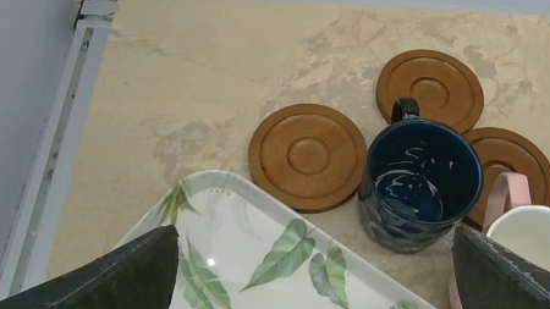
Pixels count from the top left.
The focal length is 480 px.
Question: Should a planner that only sees the left half of the picture be able to grasp the navy cup?
Answer: no

Question: If the navy cup were slid left in the camera's view with the gripper held still, would the two get closer?
Answer: yes

